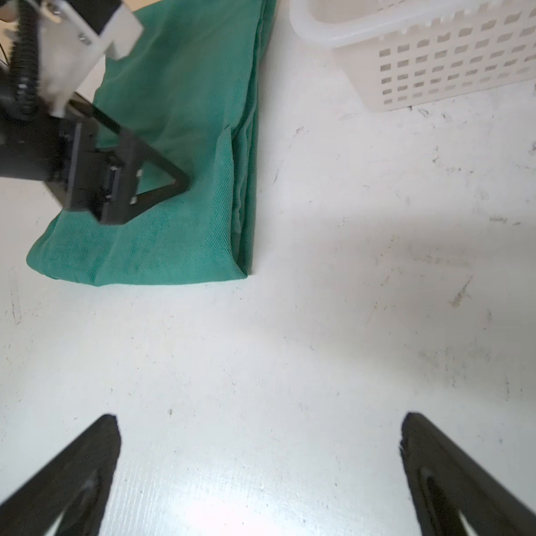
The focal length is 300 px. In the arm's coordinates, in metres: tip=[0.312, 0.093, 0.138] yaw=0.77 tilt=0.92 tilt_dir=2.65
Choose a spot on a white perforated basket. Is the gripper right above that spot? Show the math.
White perforated basket: pixel (417, 51)
Going straight down, the gripper lands at: (323, 410)
Offset right in the image: about 0.087 m
Offset up in the image: about 0.186 m
Image right, in the arm's axes = (cos(yaw), sin(yaw)) = (cos(0.77), sin(0.77)) = (0.718, 0.696)
Image up, in the arm's axes = (-sin(yaw), cos(yaw)) = (-0.696, 0.718)
Move = offset right * image right + offset up * image up = 0.087 * (0.718, 0.696) + 0.186 * (-0.696, 0.718) = (-0.067, 0.194) m
Goal = tip + move = (0.312, 0.093) + (-0.067, 0.194) = (0.245, 0.287) m
Length of the move = sqrt((-0.067)^2 + 0.194^2) = 0.205 m
Lined up (within 0.02 m)? 0.205 >= 0.02, so no
